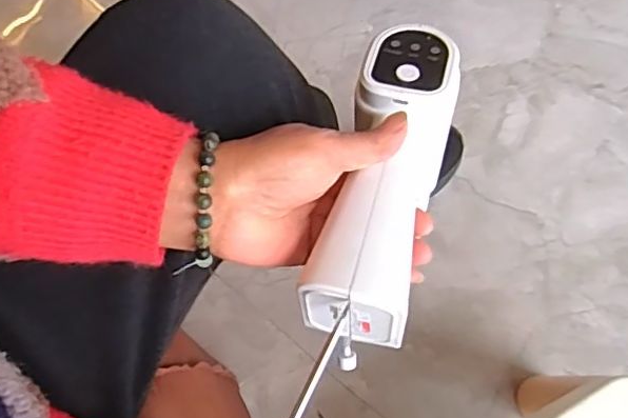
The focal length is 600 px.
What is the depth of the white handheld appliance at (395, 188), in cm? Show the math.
Edges: (422, 26), (341, 369)
Actual span: about 19.8 cm
Span in pixels = sqrt((422 - 341)^2 + (369 - 26)^2) = 352 px
Distance from the camera = focal length * actual span / span in pixels = 600 * 19.8 / 352 = 33.8 cm
